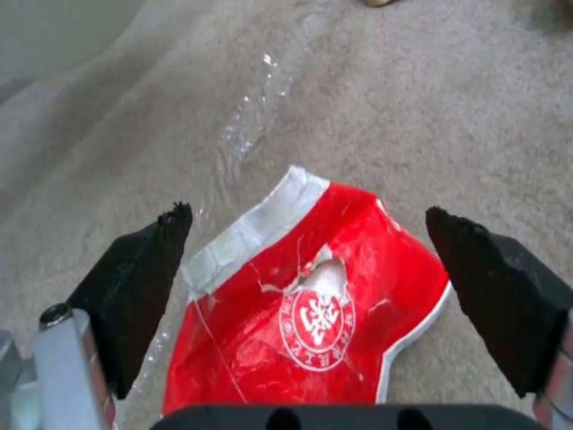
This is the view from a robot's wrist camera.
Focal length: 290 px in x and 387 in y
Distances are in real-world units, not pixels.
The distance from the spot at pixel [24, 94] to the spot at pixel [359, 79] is 435 millimeters.
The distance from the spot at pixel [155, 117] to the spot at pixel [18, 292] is 171 millimeters.
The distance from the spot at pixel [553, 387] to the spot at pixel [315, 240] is 98 millimeters.
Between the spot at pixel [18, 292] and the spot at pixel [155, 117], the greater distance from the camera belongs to the spot at pixel [155, 117].
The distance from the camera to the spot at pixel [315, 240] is 151 millimeters.
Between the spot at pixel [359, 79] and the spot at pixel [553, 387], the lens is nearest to the spot at pixel [553, 387].
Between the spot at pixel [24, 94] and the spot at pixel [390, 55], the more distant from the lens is the spot at pixel [24, 94].
